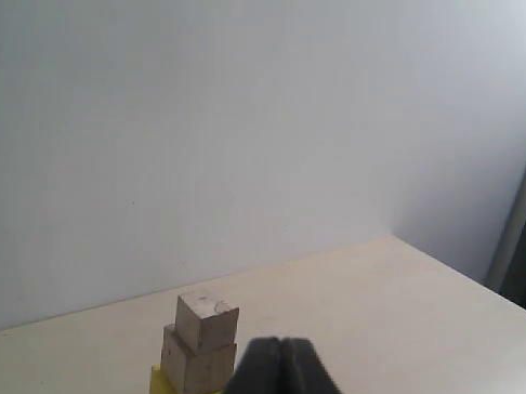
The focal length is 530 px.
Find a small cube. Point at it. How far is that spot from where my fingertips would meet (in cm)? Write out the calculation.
Where the fingertips would meet: at (286, 377), depth ~ 12.0 cm
Small cube: at (206, 319), depth ~ 43.9 cm
Ahead = object depth - fingertip depth = 43.9 - 12.0 = 31.9 cm
Right of the fingertips ~ -6.2 cm
Down from the fingertips ~ 3.7 cm
Distance = sqrt(ahead**2 + right**2 + down**2) = sqrt(31.9**2 + (-6.2)**2 + 3.7**2) = 32.7 cm
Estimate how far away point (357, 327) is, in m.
0.856
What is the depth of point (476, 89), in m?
1.177
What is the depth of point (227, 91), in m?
0.778
